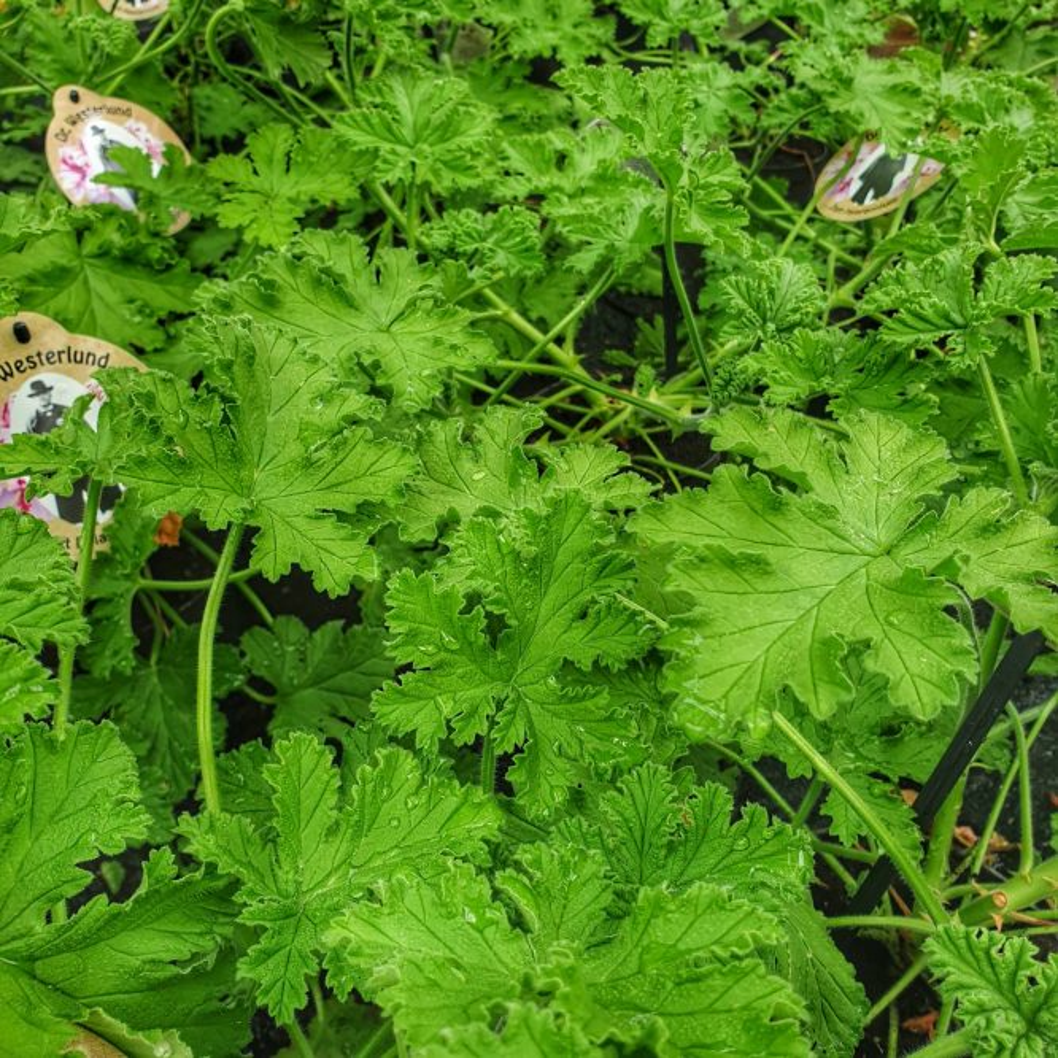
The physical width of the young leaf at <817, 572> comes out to 8.4 centimeters.
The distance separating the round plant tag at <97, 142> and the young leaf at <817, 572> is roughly 29.5 centimeters.
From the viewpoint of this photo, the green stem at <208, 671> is 38.7 centimeters away.
